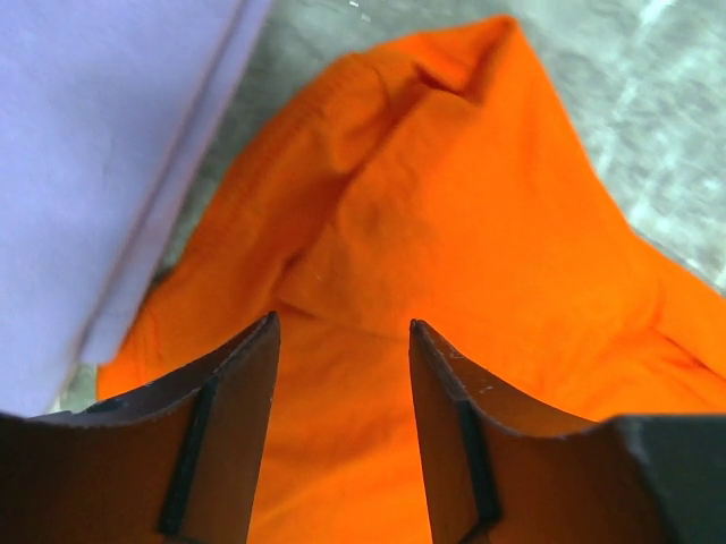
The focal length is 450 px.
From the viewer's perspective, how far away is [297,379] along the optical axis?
186 mm

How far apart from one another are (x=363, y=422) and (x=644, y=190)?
0.174 metres

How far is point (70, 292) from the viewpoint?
0.111 m

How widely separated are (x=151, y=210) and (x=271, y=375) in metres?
0.059

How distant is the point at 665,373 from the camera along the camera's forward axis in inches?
10.10

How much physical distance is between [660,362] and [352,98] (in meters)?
0.231

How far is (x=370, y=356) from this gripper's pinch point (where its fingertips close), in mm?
44

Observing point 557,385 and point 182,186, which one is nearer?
point 182,186

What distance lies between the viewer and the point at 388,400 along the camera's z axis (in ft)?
0.648

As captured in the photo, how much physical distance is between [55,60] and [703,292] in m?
0.280

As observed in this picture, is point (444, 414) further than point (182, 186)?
No

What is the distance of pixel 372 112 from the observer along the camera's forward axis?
0.490 ft

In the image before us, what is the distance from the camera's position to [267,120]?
149 millimetres

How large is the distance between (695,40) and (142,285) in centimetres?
24.2

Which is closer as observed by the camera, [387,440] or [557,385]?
[387,440]

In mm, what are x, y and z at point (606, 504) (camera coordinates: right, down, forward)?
(20, 19, 37)

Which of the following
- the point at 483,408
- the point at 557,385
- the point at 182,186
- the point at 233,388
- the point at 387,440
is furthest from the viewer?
the point at 557,385

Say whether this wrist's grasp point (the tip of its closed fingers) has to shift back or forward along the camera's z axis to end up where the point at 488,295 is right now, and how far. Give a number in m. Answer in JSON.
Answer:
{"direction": "forward", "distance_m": 0.042}

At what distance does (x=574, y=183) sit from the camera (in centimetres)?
18.4

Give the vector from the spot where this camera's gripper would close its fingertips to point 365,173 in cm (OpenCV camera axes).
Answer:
(0.7, -5.3, 0.6)

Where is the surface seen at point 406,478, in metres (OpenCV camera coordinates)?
(0.022, 0.100, 0.217)

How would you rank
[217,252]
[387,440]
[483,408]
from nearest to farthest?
[483,408]
[217,252]
[387,440]

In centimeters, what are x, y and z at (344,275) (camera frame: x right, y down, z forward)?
(-0.6, 0.0, 16.7)

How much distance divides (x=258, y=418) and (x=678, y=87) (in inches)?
8.85

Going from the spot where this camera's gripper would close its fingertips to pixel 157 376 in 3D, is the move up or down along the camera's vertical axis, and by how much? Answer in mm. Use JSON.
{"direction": "down", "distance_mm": 21}

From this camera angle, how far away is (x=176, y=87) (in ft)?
0.319

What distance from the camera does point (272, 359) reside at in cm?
13.7
